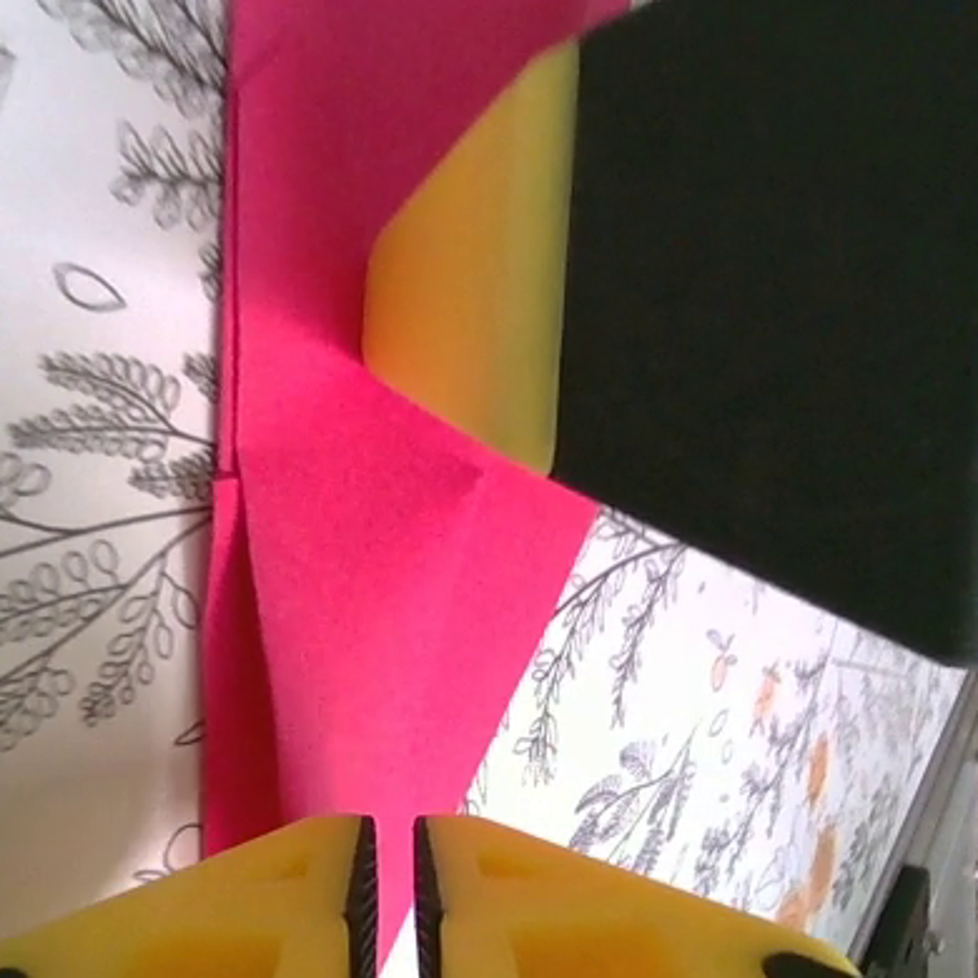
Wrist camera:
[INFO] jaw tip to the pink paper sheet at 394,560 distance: 0.041 m
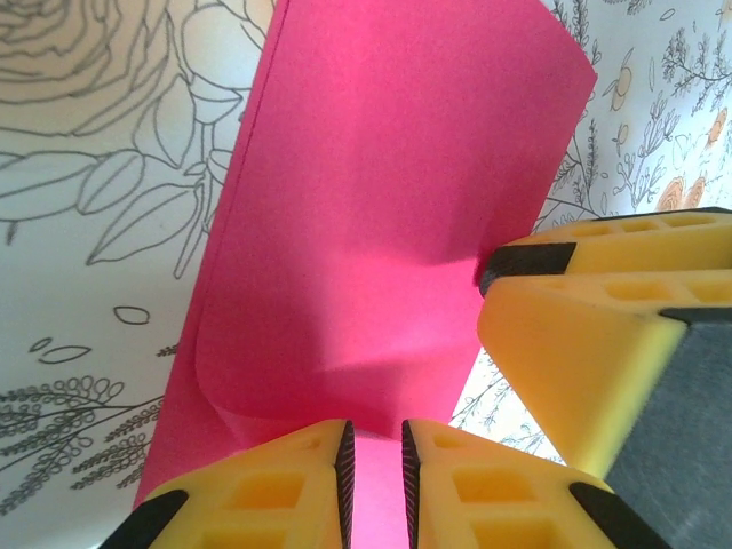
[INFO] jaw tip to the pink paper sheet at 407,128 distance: 0.065 m
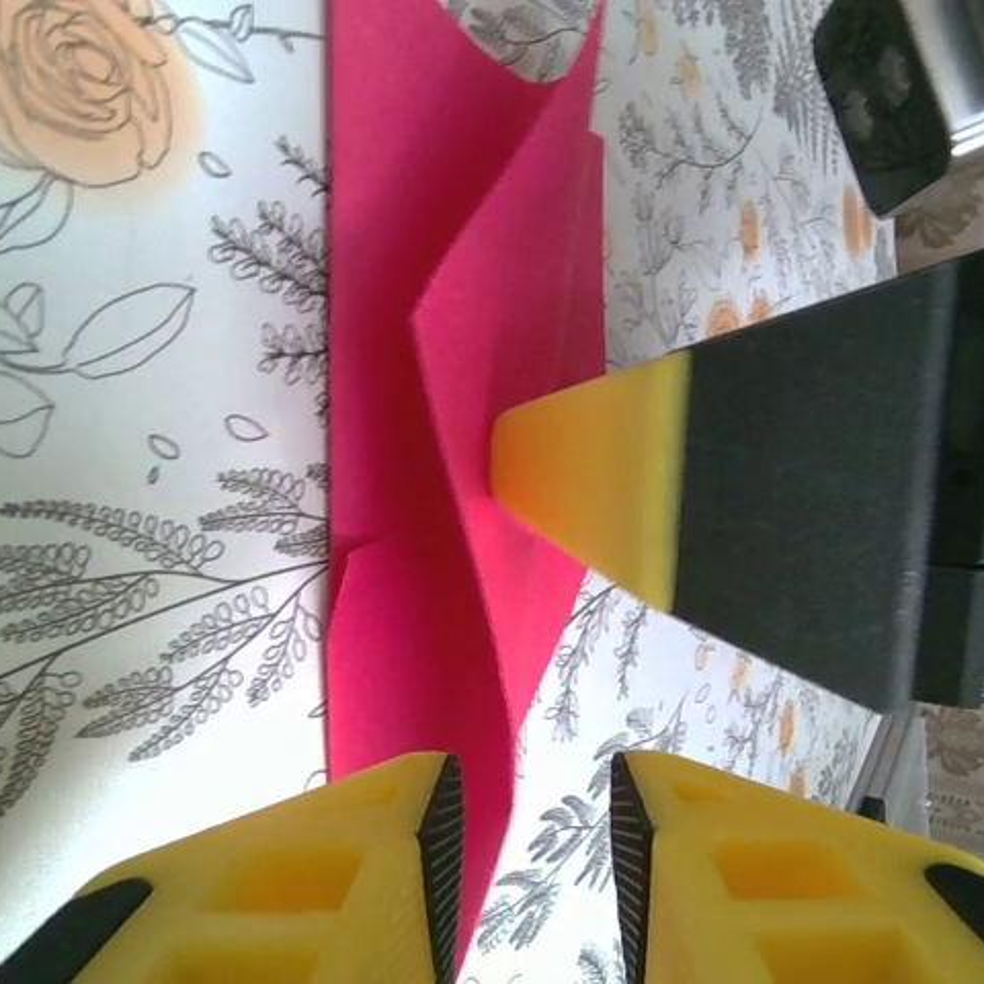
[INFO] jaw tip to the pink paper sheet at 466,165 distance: 0.115 m
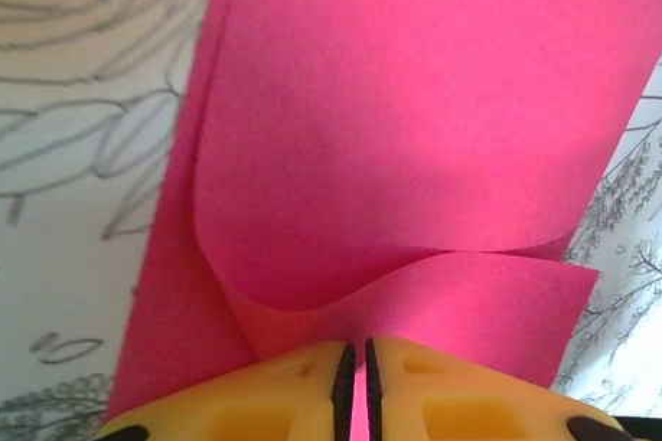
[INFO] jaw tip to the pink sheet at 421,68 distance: 0.050 m
